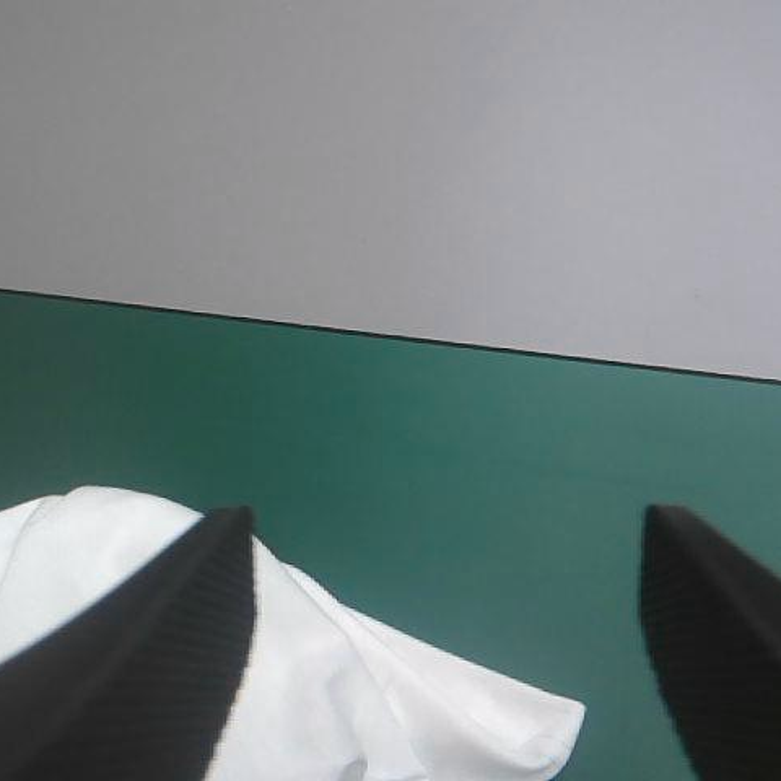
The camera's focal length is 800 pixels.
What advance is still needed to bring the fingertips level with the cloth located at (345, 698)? ~97 millimeters.
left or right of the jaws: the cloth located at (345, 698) Left.
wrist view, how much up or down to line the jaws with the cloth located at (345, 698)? Down: 120 millimeters.
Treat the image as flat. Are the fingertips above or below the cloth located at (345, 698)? Above.
